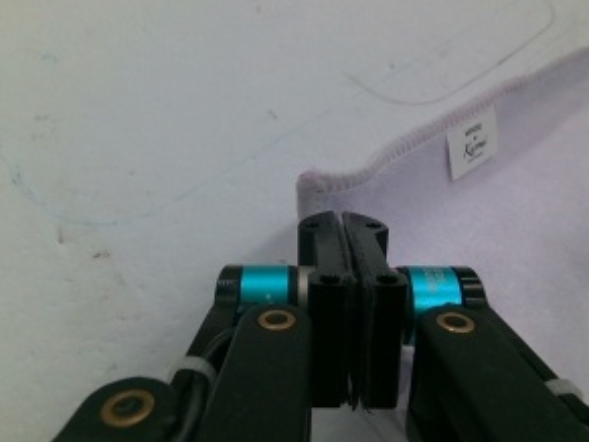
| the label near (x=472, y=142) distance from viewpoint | 18 cm. |
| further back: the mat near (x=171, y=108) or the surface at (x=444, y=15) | The surface at (x=444, y=15). |
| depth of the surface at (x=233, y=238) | 14 cm. |
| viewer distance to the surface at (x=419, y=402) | 7 cm. |
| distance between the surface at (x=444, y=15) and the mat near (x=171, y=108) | 15 cm. |
